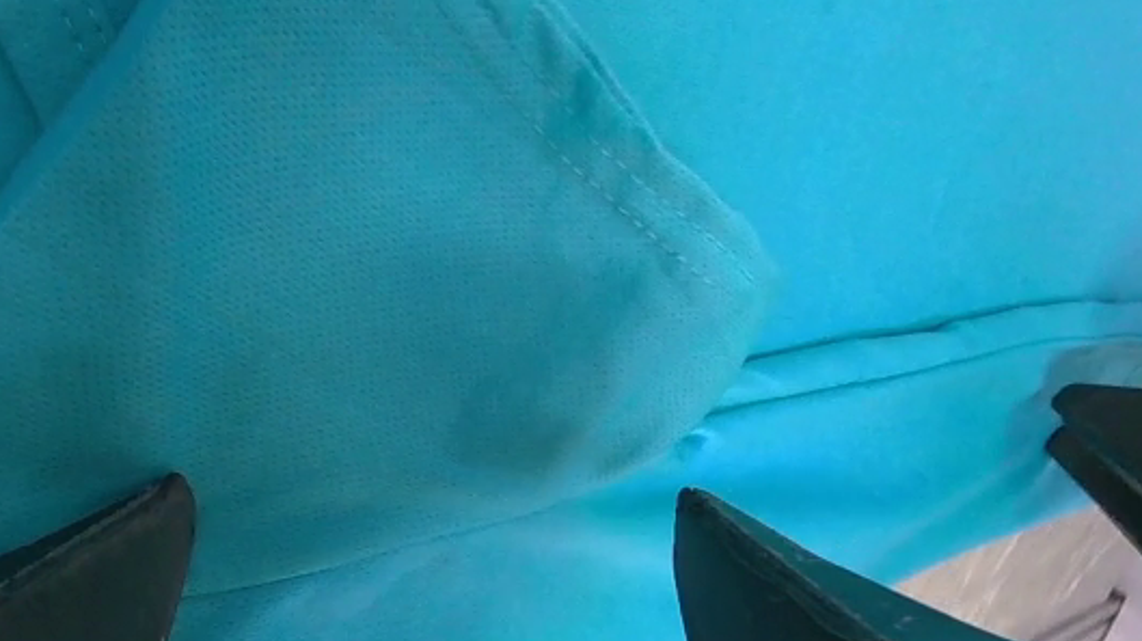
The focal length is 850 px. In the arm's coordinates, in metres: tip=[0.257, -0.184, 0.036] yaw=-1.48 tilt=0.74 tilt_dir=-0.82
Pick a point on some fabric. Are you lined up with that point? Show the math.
Fabric: pixel (342, 247)
Spot straight below the gripper: (369, 455)
Offset right in the image ~ -0.003 m
Offset up in the image ~ 0.041 m
Image right, in the arm's axes = (cos(yaw), sin(yaw)) = (cos(-1.48), sin(-1.48)) = (0.091, -0.996)
Image up, in the arm's axes = (-sin(yaw), cos(yaw)) = (0.996, 0.091)
Move = offset right * image right + offset up * image up = -0.003 * (0.091, -0.996) + 0.041 * (0.996, 0.091) = (0.041, 0.007) m
New position = tip + move = (0.257, -0.184) + (0.041, 0.007) = (0.298, -0.177) m
Distance to move = sqrt(0.041**2 + 0.007**2) = 0.042 m
Lined up (within 0.02 m)? 0.042 >= 0.02, so no
